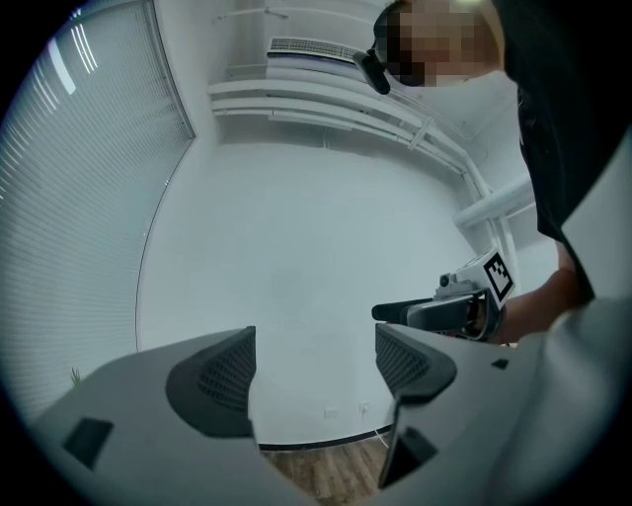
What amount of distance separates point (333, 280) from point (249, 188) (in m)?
0.97

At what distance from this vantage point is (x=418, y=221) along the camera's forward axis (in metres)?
1.25

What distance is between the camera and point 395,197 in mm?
1291

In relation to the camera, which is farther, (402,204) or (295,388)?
(402,204)

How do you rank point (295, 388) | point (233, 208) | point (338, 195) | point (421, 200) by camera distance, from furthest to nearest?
point (421, 200)
point (338, 195)
point (233, 208)
point (295, 388)

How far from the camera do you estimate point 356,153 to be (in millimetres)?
1390

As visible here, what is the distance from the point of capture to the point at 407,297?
103.2 centimetres

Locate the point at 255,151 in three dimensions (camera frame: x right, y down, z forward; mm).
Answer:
(-578, -976, 1218)

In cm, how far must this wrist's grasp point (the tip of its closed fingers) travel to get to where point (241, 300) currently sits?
92.2

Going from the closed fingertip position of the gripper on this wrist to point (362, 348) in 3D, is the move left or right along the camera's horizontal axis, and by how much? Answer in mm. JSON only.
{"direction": "right", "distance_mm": 315}

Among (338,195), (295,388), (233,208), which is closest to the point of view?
(295,388)

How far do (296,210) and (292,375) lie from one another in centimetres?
113.7

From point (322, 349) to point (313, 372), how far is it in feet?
0.54

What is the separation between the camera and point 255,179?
3.684 ft

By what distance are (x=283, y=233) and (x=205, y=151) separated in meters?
1.12

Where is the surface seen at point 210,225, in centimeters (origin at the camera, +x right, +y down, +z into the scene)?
(-77.0, -19.9, 95.8)

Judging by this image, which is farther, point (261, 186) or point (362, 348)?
point (261, 186)

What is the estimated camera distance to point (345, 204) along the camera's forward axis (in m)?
1.17

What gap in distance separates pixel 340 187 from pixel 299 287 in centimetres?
89.2

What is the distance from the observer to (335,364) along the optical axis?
831 millimetres

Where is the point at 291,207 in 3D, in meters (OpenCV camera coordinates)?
(-0.178, -0.347, 1.092)

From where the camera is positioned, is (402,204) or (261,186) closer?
(261,186)

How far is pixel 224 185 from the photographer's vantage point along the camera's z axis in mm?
1067

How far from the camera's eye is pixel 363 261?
3.473 ft

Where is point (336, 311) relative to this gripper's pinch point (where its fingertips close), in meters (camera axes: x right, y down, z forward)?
(0.129, 0.335, 0.822)

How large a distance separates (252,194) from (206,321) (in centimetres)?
97.3

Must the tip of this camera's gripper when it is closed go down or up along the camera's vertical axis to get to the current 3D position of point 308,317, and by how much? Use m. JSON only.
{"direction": "down", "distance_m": 0.358}
